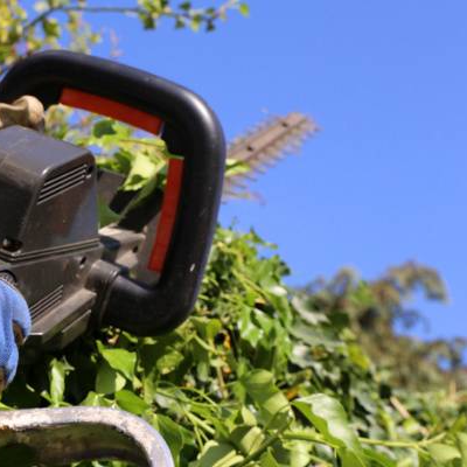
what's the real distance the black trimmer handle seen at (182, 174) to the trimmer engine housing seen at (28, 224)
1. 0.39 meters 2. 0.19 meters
2.
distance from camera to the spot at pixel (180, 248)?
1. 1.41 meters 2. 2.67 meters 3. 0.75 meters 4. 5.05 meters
1.
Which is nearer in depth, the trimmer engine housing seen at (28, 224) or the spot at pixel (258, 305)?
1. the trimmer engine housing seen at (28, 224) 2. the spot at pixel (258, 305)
1.
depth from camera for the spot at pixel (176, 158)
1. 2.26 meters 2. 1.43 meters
2.
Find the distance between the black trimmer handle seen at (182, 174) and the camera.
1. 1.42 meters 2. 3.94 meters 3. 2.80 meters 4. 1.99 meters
1.
